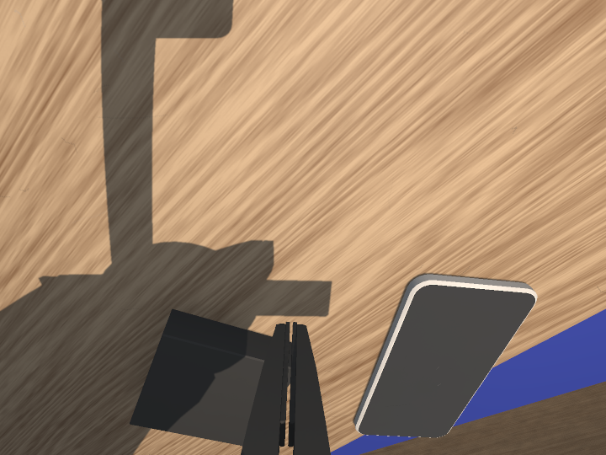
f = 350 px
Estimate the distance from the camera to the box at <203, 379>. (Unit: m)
It's about 0.212 metres away.
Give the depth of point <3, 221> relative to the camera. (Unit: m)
Approximately 0.172 metres.
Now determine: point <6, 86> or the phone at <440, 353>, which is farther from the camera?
The phone at <440, 353> is the more distant one.
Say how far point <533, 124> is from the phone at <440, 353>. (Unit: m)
Looks like 0.145 metres.
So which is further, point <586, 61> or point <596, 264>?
That's point <596, 264>.
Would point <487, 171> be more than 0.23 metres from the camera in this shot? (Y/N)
N
